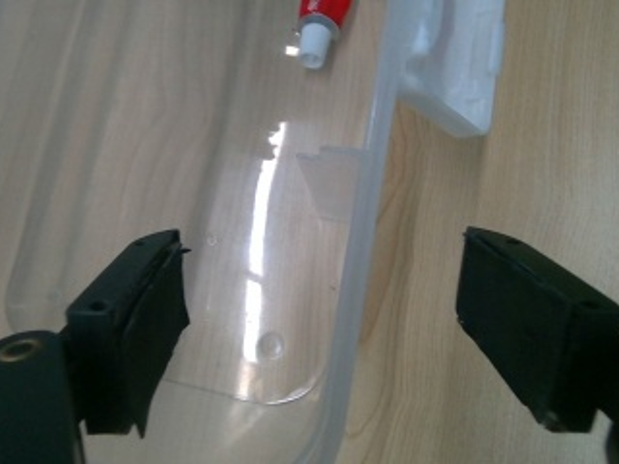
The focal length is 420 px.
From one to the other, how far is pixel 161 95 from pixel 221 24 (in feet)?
0.171

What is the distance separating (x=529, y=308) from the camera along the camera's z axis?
8.0 cm

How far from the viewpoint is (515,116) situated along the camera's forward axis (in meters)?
0.209

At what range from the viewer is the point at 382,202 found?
0.682 ft

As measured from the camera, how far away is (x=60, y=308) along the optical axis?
0.212 m

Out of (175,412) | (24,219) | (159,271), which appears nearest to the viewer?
(159,271)

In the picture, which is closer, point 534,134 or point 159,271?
point 159,271

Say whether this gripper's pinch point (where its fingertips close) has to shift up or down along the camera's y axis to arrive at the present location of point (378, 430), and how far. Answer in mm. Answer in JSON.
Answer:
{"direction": "down", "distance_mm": 82}

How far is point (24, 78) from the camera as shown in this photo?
23.6cm

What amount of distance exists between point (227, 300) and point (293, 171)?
7.3cm

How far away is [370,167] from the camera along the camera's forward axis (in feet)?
0.691

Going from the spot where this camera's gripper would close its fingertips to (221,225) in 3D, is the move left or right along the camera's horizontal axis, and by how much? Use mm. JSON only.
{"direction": "left", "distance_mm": 46}

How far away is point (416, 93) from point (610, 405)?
4.15 inches

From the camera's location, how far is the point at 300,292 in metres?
0.204

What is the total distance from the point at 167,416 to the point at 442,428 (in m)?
0.127

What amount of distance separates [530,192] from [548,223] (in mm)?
16

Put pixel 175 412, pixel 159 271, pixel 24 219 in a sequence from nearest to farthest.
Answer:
pixel 159 271 < pixel 175 412 < pixel 24 219

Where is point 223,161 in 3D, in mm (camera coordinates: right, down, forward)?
(-45, -37, 217)

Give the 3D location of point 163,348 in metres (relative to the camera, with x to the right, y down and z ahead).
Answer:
(-0.030, 0.024, 0.083)

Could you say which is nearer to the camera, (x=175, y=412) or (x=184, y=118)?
(x=175, y=412)

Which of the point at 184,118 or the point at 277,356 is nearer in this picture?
the point at 277,356

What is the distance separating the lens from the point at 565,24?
0.213 meters

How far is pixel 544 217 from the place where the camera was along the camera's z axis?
7.90 inches

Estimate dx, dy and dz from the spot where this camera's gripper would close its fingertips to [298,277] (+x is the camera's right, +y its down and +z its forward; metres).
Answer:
(-0.007, 0.015, 0.091)

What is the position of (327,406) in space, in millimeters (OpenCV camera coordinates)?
(8, 80, 193)

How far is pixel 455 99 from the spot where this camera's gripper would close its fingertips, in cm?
8.7

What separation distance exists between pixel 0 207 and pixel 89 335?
0.704ft
